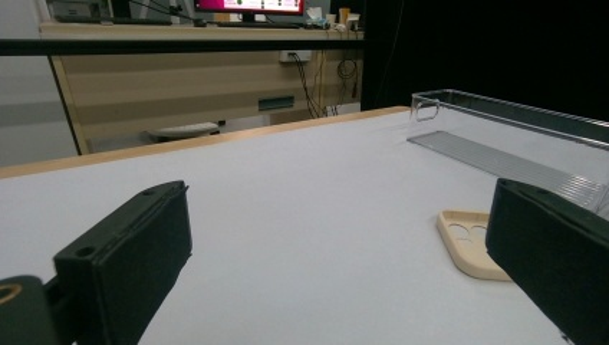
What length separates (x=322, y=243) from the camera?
0.264 meters

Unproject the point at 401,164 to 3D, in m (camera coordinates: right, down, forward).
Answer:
(0.129, -0.011, 0.417)

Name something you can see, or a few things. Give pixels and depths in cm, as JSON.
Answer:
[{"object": "case", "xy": [466, 239], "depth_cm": 27.3}]

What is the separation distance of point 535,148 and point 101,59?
139.5 centimetres

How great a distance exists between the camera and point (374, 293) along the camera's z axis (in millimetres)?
215

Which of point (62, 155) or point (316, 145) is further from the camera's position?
point (62, 155)

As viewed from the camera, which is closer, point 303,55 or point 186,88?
point 186,88

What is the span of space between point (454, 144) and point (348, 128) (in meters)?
0.176

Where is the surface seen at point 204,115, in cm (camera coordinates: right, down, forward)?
(-48.3, -27.3, 149.6)

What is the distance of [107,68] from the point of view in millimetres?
1209

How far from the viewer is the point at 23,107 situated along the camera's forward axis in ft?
3.626

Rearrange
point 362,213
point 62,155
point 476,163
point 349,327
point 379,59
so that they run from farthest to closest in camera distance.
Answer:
1. point 379,59
2. point 62,155
3. point 476,163
4. point 362,213
5. point 349,327

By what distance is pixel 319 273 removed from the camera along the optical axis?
231 mm

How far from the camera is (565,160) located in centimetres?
36.5

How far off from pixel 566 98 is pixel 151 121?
1.556 meters

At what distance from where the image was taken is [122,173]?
0.367 m

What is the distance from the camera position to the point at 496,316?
0.658 ft

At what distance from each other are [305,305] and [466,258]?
0.132 meters
